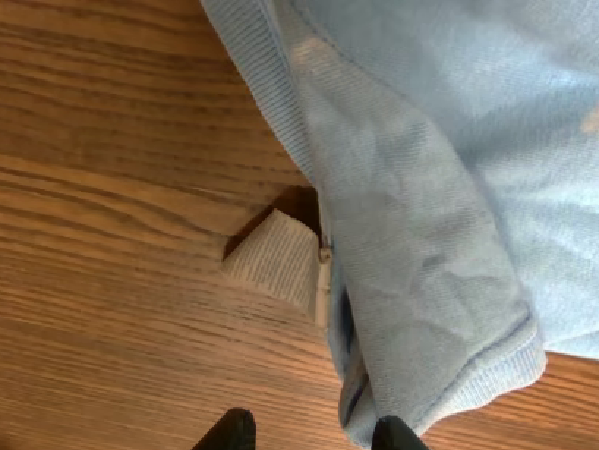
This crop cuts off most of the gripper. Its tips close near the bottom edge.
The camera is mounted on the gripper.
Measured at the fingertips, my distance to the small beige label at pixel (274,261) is 2.9in.
